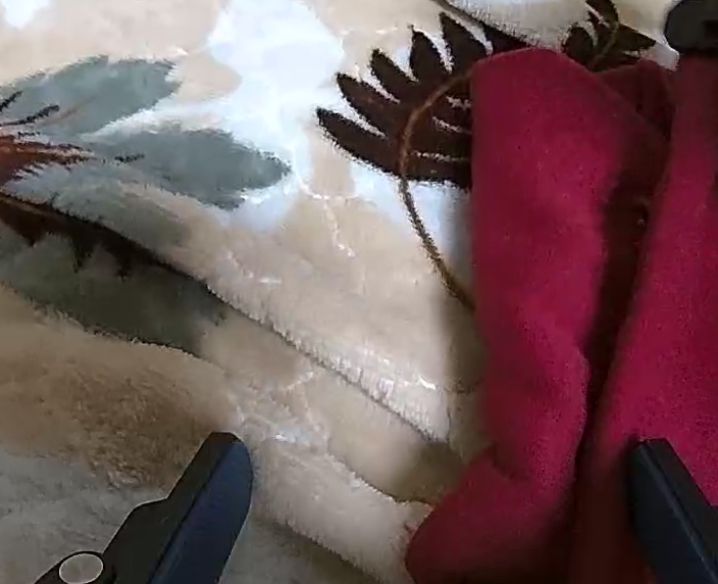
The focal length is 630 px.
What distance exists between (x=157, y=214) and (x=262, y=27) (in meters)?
0.086

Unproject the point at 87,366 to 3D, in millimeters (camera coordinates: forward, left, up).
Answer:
(125, 58, -15)

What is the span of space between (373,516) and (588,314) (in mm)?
66

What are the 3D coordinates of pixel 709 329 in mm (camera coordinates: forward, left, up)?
(138, -86, -9)

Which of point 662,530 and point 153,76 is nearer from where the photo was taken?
point 662,530

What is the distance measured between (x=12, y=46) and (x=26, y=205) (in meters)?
0.072

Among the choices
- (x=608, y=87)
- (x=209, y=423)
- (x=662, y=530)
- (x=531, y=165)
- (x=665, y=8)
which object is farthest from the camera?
(x=665, y=8)

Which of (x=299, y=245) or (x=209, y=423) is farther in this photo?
(x=299, y=245)

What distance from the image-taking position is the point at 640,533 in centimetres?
10.2

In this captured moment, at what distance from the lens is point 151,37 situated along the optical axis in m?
0.181

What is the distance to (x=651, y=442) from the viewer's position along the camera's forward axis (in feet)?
0.358

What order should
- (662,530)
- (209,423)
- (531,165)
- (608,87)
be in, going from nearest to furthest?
(662,530) < (209,423) < (531,165) < (608,87)

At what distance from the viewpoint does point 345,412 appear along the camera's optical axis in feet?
0.449

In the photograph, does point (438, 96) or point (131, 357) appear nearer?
point (131, 357)

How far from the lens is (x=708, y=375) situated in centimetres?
13.3

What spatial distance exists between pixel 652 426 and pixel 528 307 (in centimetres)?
3.8

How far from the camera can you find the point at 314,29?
7.54 inches

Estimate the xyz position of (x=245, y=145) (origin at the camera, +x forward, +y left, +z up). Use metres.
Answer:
(0.166, 0.031, 0.039)

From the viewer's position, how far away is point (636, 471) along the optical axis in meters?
0.106

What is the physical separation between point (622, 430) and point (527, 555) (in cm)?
3.2

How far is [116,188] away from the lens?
0.138m

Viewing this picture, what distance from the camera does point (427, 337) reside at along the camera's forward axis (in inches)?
5.94

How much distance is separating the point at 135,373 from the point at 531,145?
11.2cm
